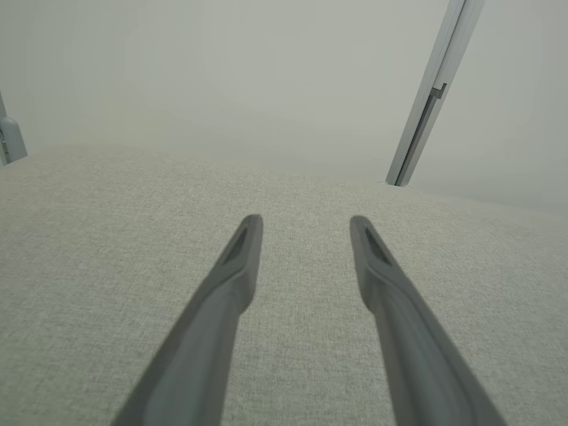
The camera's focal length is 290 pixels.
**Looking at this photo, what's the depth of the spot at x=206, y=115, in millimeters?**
about 705 millimeters

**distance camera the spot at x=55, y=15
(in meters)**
about 0.619 meters

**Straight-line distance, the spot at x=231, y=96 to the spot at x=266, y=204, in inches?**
about 17.3 inches

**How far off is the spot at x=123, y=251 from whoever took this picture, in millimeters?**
about 251 millimeters

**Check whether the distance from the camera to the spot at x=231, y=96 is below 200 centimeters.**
yes

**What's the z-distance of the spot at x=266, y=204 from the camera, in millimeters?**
about 333 millimeters

